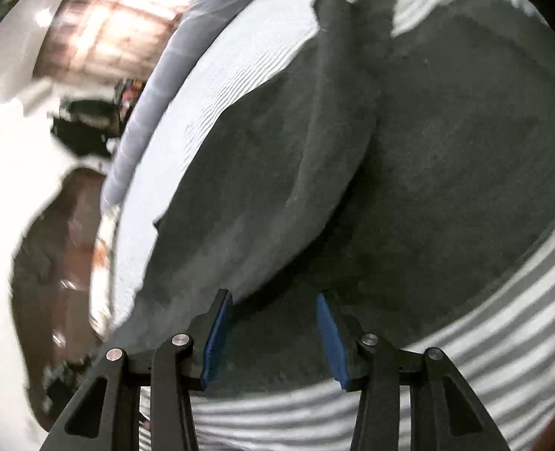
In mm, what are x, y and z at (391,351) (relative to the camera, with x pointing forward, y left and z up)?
(65, -40, -44)

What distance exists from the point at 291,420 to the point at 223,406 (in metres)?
0.097

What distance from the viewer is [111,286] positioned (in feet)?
2.701

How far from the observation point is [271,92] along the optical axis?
20.1 centimetres

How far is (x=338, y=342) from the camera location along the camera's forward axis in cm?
7.6

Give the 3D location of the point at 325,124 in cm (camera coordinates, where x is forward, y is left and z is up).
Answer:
(14.0, -3.2, 6.7)

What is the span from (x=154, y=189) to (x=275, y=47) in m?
0.404

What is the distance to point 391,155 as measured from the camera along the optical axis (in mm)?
124

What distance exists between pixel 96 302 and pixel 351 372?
111.5 cm

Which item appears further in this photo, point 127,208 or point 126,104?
point 126,104

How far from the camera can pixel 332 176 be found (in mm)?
137

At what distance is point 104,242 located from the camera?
3.065 ft

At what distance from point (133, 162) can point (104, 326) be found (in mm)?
826

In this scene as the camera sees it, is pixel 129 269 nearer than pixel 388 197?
No

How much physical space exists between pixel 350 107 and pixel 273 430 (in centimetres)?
25.1

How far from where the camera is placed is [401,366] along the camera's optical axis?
0.197 feet

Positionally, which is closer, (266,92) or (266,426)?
(266,426)

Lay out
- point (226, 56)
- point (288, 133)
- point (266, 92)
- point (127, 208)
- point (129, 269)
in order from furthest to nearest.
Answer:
point (127, 208) → point (129, 269) → point (226, 56) → point (266, 92) → point (288, 133)

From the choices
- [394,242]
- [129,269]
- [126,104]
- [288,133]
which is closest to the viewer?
[394,242]

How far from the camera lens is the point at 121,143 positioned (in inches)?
37.27

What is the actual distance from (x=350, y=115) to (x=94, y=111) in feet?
8.710

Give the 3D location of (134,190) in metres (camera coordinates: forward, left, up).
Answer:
(0.793, 0.570, 0.145)

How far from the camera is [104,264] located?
86.6 cm
